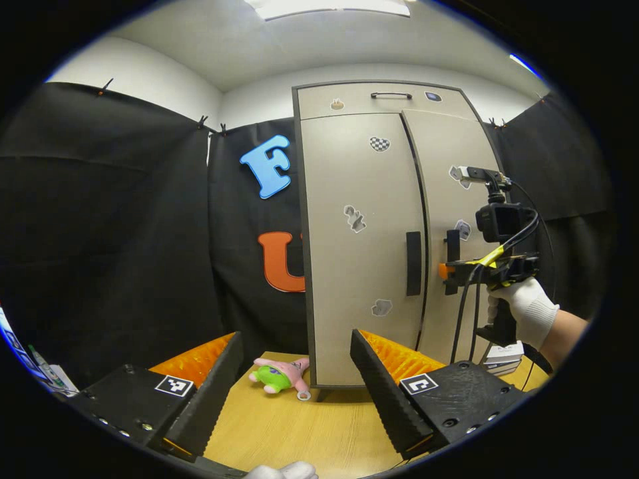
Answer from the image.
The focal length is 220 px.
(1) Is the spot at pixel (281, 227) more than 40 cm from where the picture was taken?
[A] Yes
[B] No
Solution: A
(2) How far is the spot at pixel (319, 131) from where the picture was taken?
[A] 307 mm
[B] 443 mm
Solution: B
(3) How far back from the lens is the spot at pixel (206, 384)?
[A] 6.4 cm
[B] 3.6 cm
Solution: A
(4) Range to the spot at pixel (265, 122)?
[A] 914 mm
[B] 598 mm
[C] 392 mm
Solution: A
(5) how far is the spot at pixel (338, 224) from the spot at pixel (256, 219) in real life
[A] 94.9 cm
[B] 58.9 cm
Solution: B
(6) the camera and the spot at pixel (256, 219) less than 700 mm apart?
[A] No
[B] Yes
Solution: A
